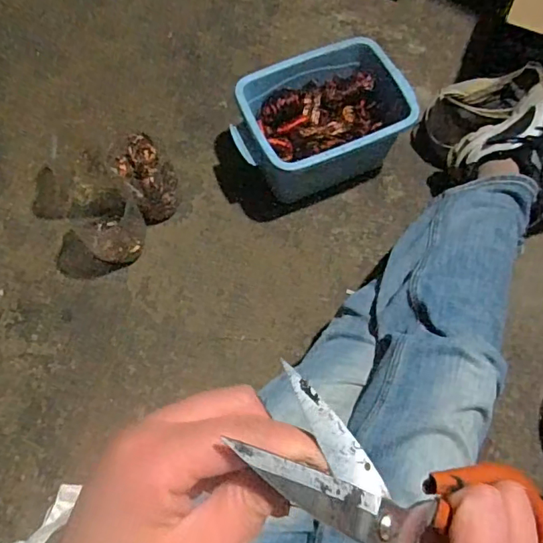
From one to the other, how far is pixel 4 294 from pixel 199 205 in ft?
1.205

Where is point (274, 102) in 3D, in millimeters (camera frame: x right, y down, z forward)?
(5, -285, 852)

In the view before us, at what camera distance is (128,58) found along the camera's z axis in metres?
1.010

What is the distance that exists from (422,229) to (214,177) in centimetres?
39.8

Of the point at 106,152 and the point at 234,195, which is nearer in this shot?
the point at 106,152

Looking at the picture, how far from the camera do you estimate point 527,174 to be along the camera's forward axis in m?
0.730

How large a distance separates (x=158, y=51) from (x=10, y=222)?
444 mm

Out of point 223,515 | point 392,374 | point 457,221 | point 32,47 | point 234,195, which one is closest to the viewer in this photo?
point 223,515

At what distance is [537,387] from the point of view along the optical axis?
81.0 cm

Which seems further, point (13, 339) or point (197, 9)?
point (197, 9)

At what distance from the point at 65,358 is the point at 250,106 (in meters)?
0.514

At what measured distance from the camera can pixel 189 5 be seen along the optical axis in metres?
1.066

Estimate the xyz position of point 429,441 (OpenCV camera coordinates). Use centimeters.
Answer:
(15.9, 17.2, 50.5)

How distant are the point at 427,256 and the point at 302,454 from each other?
538 millimetres

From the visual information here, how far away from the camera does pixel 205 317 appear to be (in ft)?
2.804

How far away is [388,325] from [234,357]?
0.974ft

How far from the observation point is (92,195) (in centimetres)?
87.3

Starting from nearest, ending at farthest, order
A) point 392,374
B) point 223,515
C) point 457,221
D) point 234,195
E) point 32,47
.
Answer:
point 223,515
point 392,374
point 457,221
point 234,195
point 32,47

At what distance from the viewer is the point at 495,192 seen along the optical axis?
72.2 centimetres

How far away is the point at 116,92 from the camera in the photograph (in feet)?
3.181

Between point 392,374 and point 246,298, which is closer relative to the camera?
point 392,374

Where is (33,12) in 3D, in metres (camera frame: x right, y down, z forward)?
(-0.488, -0.532, 1.042)

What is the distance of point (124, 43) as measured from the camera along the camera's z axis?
102.4 cm
